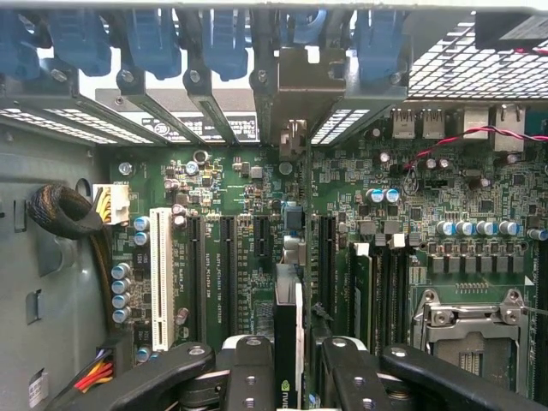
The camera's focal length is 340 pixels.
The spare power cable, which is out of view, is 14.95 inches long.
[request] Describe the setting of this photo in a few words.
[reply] Inside an open computer case
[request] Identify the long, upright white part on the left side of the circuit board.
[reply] It is an expansion slot.
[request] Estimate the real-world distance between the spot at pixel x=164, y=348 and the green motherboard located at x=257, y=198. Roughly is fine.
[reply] The distance is about 11 cm.
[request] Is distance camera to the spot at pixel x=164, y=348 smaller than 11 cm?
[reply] no
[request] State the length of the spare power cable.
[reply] The spare power cable is 14.95 inches long.
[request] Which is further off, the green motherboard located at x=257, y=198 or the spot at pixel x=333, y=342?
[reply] It would be the green motherboard located at x=257, y=198.
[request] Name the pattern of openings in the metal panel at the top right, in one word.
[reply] Grid
